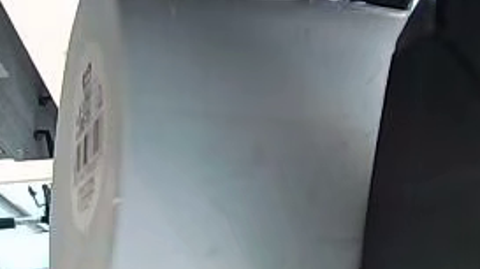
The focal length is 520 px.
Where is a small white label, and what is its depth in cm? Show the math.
Location: (90, 139)
Endpoints: (86, 227), (92, 45)
Span in pixels = √((92 − 86)² + (227 − 45)²) = 182 px
Physical span ≈ 2.8 cm
Depth = focal length × physical span / span in pixels = 520 × 2.8 / 182 = 8.0 cm
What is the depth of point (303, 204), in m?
0.074
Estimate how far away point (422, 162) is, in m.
0.061
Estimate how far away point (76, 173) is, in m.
0.085
